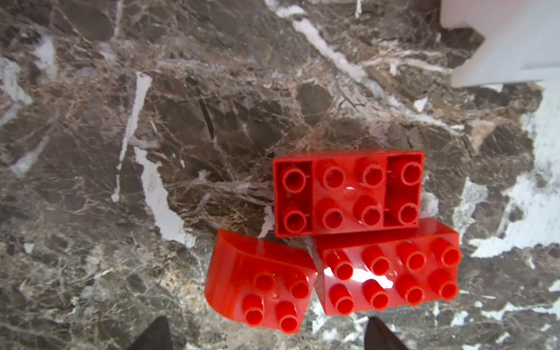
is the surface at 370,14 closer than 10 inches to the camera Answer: Yep.
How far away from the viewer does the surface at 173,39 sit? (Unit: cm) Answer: 10.9 centimetres.
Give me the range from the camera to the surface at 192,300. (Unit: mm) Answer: 132 millimetres.
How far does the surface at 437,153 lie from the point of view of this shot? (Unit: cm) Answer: 13.4 centimetres.
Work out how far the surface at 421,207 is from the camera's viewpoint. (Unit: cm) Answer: 13.9 centimetres.
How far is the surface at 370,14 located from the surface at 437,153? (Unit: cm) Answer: 6.9 centimetres.
